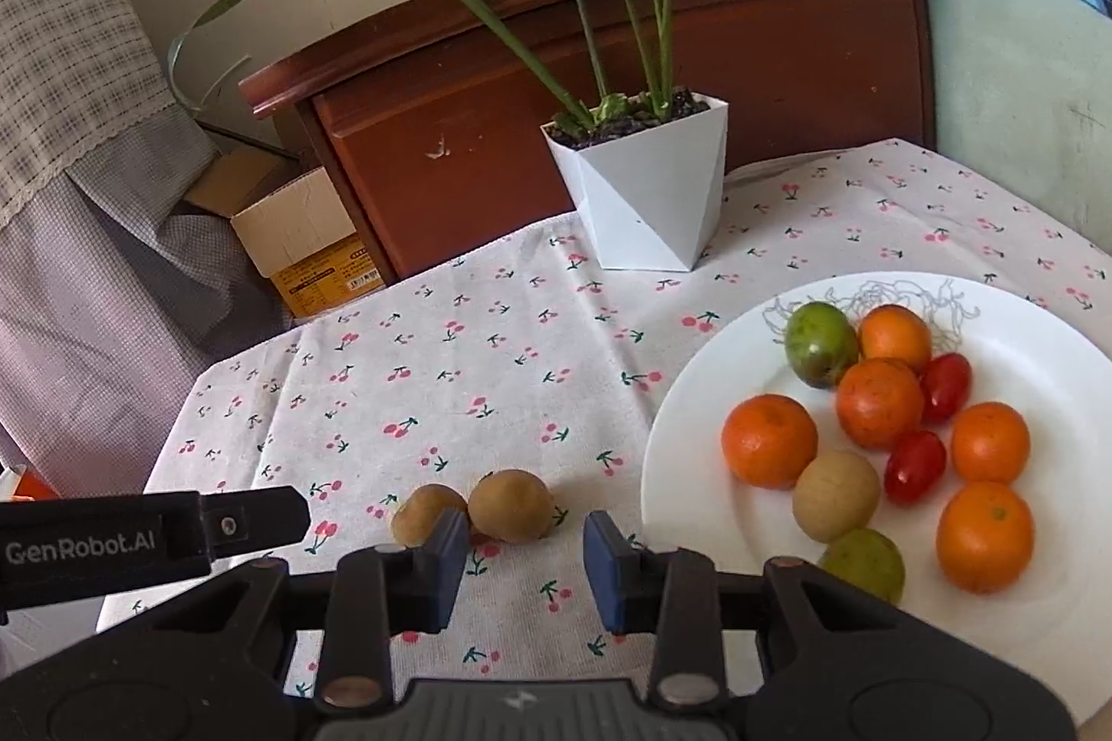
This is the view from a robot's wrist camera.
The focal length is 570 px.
Prompt: How wide must the gripper open to fit around the brown kiwi @ (511,502)?
Response: 1.1 in

Prompt: What's the range from the camera to the brown kiwi @ (511,502)?
Response: 7.4 in

Prompt: What is the distance between the cherry tomato @ (916,463) and the brown kiwi @ (511,502), measured point to point?
Response: 5.2 in

